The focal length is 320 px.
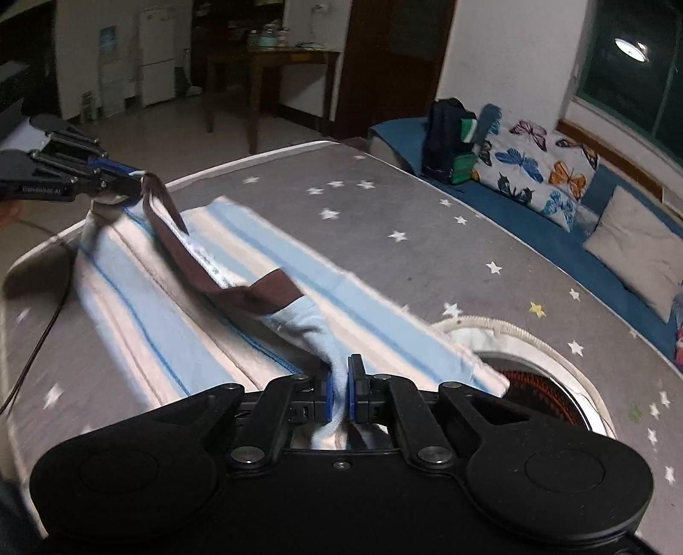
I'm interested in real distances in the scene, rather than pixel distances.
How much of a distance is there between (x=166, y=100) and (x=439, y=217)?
4.444m

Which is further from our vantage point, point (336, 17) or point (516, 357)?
point (336, 17)

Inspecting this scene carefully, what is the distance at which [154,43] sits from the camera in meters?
2.594

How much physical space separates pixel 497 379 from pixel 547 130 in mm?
1596

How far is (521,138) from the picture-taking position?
1.317m

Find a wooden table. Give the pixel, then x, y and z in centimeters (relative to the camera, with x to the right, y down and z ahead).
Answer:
(273, 64), at (-47.0, -152.1, 177.8)

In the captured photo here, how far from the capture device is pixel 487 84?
150.6cm

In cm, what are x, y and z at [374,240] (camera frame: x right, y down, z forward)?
(4.1, -5.9, 40.6)

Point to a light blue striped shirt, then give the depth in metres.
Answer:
(273, 256), 0.350 metres

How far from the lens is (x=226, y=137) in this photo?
2.378 m

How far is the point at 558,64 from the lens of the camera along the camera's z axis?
1.135 meters

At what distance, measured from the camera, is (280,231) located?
0.387 metres

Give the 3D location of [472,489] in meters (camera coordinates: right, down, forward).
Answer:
(0.023, 0.035, 0.044)

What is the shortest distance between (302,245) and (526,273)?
1.038 feet

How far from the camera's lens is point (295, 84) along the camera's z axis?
2525 mm

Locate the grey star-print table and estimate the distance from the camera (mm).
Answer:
(427, 205), 496 mm

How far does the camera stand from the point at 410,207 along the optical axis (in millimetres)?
482

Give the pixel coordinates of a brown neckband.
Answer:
(267,294)

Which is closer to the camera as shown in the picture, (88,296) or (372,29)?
(88,296)

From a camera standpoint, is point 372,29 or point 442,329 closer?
point 442,329

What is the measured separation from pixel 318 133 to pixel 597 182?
223.5cm

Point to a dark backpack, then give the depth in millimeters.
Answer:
(450, 141), 1194 millimeters
